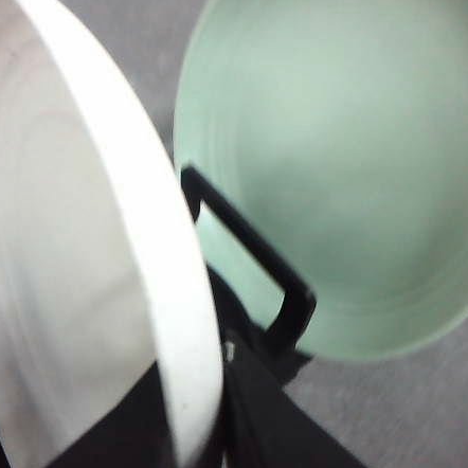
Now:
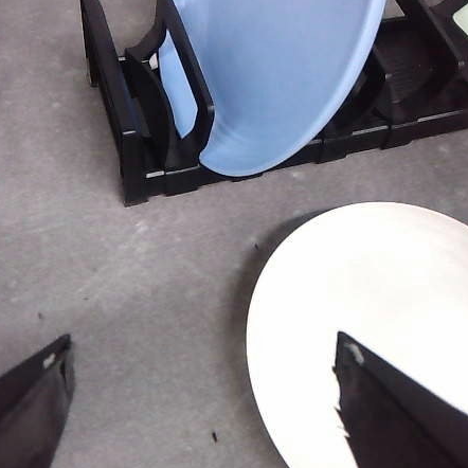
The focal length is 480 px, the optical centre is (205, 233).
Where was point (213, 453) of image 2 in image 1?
out of view
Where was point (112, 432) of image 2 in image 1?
out of view
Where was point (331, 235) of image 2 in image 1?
out of view
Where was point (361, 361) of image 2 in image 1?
on the gripper
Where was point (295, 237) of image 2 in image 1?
out of view
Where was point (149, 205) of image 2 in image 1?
out of view
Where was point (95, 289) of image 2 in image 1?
out of view
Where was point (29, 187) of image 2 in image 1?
out of view
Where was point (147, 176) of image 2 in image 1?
out of view
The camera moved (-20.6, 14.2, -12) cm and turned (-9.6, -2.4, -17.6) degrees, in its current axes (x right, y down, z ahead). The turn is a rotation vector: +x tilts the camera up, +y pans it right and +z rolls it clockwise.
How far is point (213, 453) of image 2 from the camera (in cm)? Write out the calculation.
Same point in image 1: out of view, so can't triangulate
Estimated depth: about 27.4 cm
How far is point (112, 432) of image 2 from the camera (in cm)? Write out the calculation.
Same point in image 1: out of view, so can't triangulate
Estimated depth: about 27.2 cm
